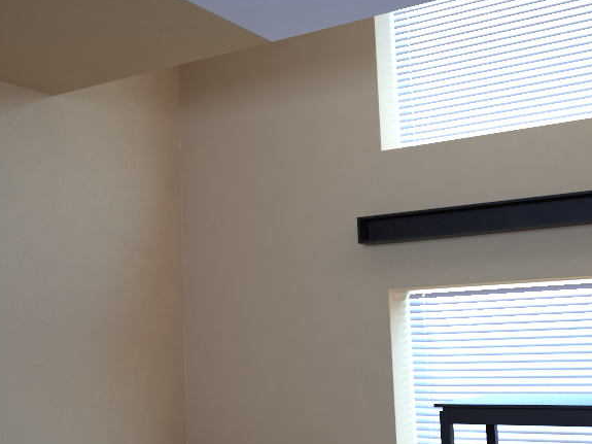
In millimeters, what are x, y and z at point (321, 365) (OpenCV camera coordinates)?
(213, 1203, 7693)

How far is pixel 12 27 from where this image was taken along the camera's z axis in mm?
5713

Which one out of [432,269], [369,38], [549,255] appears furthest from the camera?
[369,38]

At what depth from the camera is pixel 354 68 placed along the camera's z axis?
7807 millimetres

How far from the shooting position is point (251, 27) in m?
5.94

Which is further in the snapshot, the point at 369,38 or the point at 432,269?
the point at 369,38

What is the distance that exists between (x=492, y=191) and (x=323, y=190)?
147 cm

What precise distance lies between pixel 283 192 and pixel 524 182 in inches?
83.3

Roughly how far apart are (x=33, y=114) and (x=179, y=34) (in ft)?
5.66

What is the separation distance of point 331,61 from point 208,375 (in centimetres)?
301

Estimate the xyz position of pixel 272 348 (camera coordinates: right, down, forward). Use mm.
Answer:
(-209, 1104, 7952)

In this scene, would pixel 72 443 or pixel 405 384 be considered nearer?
pixel 72 443

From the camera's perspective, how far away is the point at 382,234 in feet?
24.6

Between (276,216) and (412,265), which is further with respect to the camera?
(276,216)

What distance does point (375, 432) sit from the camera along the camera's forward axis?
7.39 meters

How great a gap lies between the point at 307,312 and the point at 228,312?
0.83m

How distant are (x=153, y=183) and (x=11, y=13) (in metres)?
2.99

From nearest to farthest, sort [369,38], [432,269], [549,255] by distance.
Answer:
[549,255]
[432,269]
[369,38]

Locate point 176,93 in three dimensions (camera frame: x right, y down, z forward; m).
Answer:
(-1.15, -1.24, 8.74)

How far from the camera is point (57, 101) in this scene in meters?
7.32

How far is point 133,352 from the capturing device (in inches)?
307

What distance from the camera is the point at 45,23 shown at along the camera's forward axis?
18.6ft

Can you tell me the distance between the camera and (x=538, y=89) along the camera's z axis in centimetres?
735
